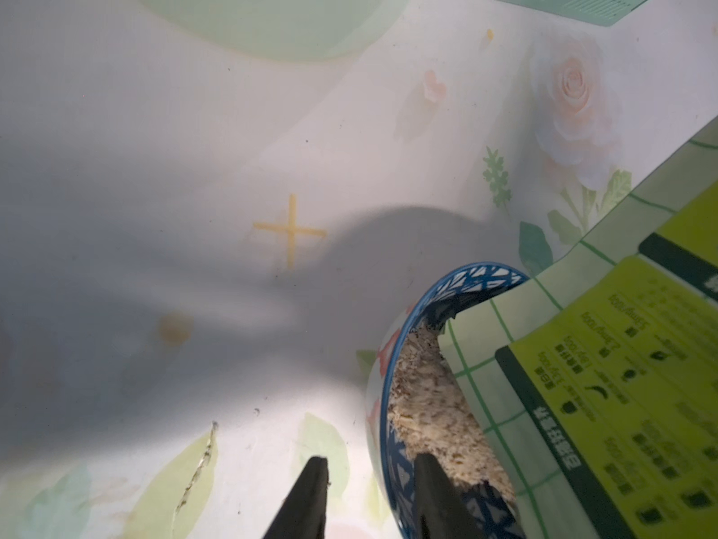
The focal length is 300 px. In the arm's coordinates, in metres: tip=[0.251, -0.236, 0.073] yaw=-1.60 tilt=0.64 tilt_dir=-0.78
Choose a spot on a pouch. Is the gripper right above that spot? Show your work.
Pouch: at (650, 383)
Where the gripper would land: (315, 395)
Error right in the image ≈ 0.075 m
Error up in the image ≈ 0.023 m
Image right, in the arm's axes = (cos(yaw), sin(yaw)) = (cos(-1.60), sin(-1.60)) = (-0.029, -1.000)
Image up, in the arm's axes = (-sin(yaw), cos(yaw)) = (1.000, -0.029)
Move = error right × image right + error up × image up = 0.075 × (-0.029, -1.000) + 0.023 × (1.000, -0.029) = (0.021, -0.076) m
New position = tip + move = (0.251, -0.236) + (0.021, -0.076) = (0.272, -0.312) m
Distance to move = √(0.021² + (-0.076)²) = 0.079 m
Lined up (within 0.02 m)? 0.079 ≥ 0.02, so no
